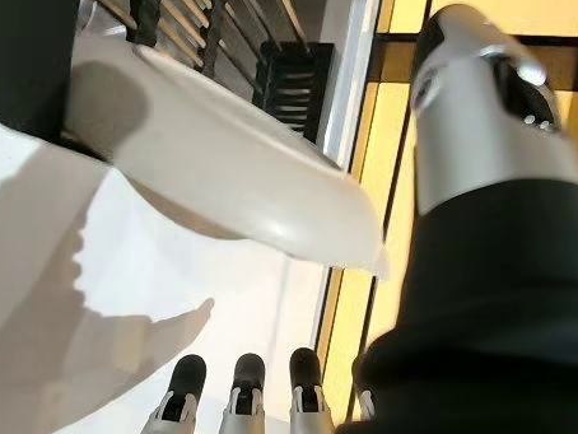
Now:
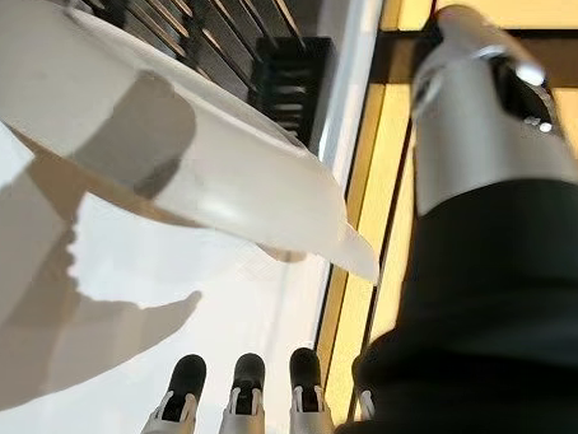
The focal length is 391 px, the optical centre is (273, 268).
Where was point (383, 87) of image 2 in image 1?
[377, 85]
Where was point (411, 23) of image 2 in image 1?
[404, 26]
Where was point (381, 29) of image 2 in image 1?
[377, 31]
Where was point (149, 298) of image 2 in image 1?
[190, 303]
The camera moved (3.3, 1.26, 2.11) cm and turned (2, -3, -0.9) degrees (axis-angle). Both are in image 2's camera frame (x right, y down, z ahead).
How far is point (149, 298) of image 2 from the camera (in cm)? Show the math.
Same point in image 1: (190, 303)
Lens distortion: small
With the camera's turn undone = (190, 303) rotated by (-2, 3, 0.9) degrees = (210, 315)
Parallax in x = 210 - 149 = 61 px
Pixels from centre = 210 - 273 = -63 px
Depth = (focal length * move right - pixels from centre * move ahead) / parallax = (391 * 3.3 - (-63) * 2.11) / 61 = (1290.3 - (-132.93)) / 61 = 1423.23 / 61 = 23.3 cm
